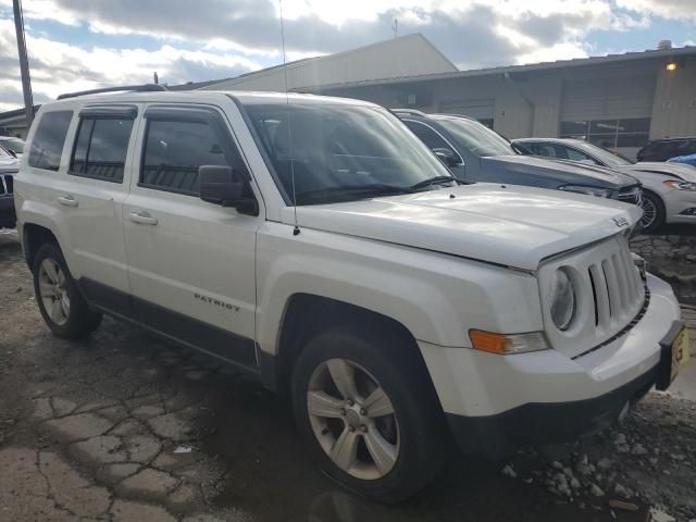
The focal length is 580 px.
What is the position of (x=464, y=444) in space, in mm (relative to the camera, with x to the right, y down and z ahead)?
(451, 707, 2234)

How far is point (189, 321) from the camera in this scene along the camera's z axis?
3.36 m

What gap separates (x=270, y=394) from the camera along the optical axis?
3789mm

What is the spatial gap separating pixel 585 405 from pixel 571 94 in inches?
762

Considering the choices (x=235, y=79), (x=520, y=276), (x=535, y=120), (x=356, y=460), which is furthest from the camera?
(x=235, y=79)

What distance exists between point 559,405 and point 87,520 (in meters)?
2.08

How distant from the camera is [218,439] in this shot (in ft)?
10.6

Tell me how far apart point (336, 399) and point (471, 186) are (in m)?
1.70

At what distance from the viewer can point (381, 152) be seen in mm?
3549

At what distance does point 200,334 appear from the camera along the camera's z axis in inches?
131

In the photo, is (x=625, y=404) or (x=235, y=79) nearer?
(x=625, y=404)

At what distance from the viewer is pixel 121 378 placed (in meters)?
4.05

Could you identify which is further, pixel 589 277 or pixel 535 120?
pixel 535 120

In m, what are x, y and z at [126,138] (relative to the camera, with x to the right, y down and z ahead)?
(-1.45, -0.80, 3.81)

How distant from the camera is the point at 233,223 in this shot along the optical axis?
3.01 m

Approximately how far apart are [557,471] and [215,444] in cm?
180

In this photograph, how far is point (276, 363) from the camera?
289cm

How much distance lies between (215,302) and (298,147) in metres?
0.96

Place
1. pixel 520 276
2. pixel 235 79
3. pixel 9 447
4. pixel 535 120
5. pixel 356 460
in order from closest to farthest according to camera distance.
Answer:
pixel 520 276 → pixel 356 460 → pixel 9 447 → pixel 535 120 → pixel 235 79

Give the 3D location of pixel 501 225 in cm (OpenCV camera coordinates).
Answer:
(65, -15, 245)

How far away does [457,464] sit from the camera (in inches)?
118

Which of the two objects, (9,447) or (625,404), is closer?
(625,404)

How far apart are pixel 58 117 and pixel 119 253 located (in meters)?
1.54
